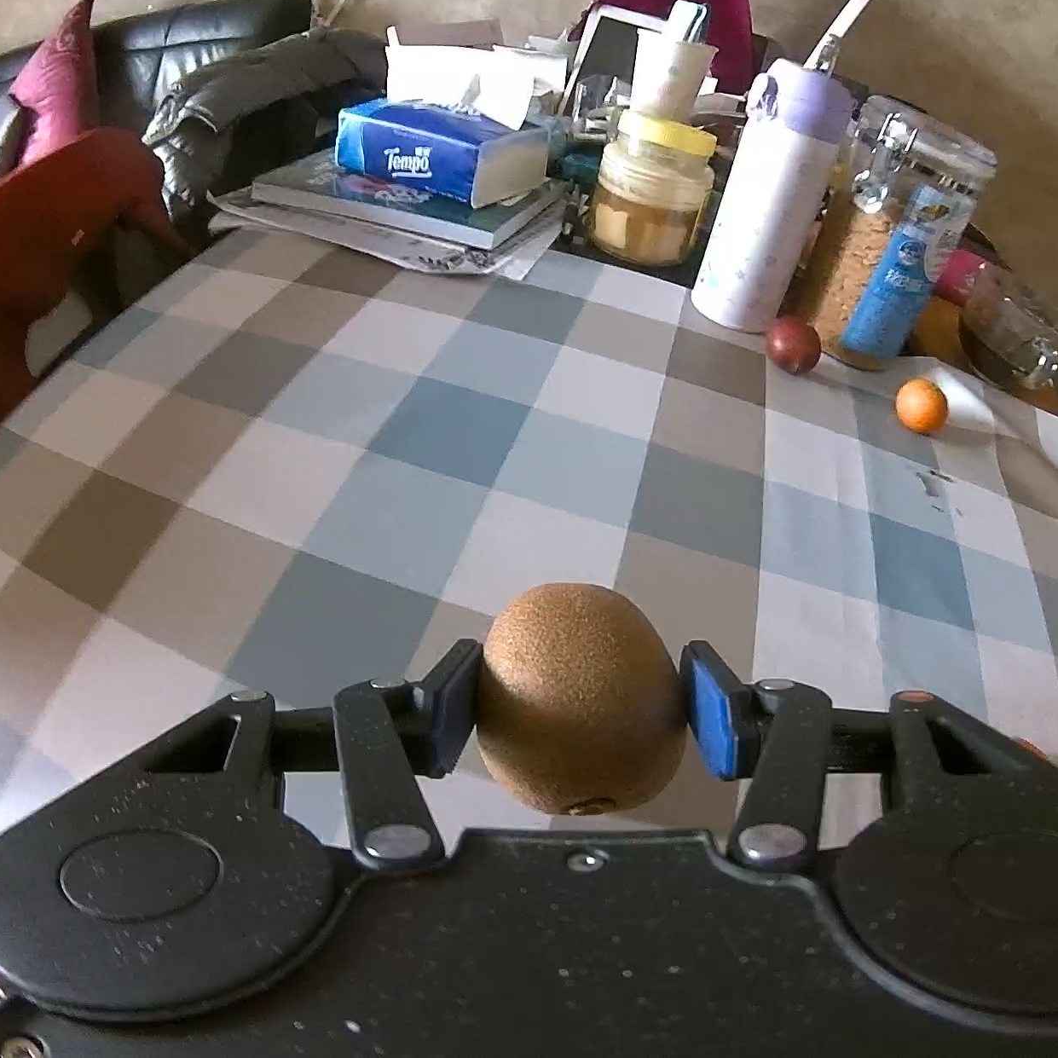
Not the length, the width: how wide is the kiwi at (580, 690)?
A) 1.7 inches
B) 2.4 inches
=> A)
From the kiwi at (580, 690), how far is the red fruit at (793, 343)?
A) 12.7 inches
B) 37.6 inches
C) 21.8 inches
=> A)
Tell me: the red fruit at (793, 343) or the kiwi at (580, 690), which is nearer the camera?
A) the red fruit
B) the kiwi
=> B)
